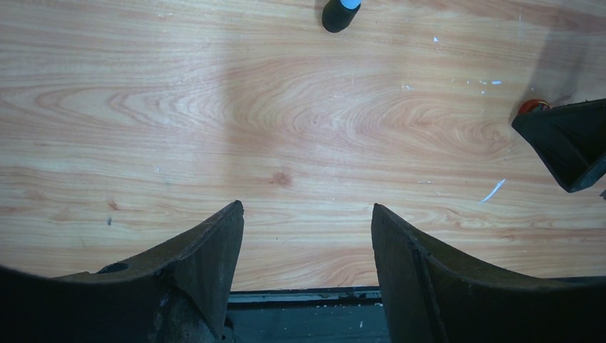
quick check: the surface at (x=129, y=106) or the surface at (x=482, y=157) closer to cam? surface at (x=129, y=106)
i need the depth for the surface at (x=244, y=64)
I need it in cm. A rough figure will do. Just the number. 22
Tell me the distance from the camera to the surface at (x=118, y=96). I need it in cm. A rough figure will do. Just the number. 21
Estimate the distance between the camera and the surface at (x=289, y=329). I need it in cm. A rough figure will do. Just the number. 32
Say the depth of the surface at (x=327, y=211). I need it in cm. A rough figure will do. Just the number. 27
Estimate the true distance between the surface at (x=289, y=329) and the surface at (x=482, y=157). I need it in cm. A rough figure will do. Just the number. 26
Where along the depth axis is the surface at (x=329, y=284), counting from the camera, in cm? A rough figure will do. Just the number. 31
